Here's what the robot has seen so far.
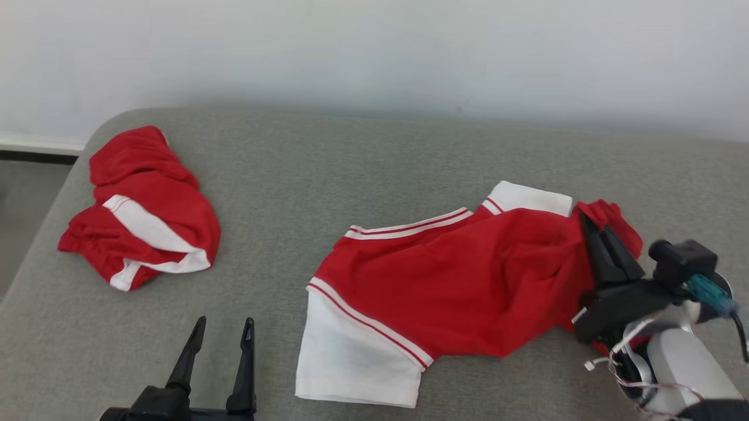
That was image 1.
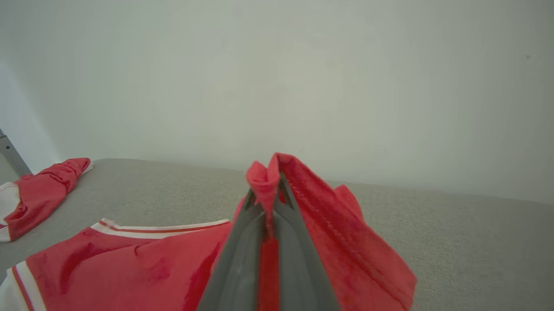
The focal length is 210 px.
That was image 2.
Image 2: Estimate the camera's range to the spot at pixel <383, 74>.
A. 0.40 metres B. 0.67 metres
A
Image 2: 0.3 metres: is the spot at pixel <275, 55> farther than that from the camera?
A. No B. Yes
B
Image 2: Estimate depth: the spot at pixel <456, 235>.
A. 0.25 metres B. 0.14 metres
A
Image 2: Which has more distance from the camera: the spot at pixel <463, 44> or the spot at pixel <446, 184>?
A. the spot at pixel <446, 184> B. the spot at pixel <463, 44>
A
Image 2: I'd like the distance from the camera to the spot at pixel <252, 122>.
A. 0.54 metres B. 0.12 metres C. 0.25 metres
A
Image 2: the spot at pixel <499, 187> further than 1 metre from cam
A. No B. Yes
A
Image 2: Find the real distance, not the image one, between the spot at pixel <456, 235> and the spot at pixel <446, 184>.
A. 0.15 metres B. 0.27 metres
B
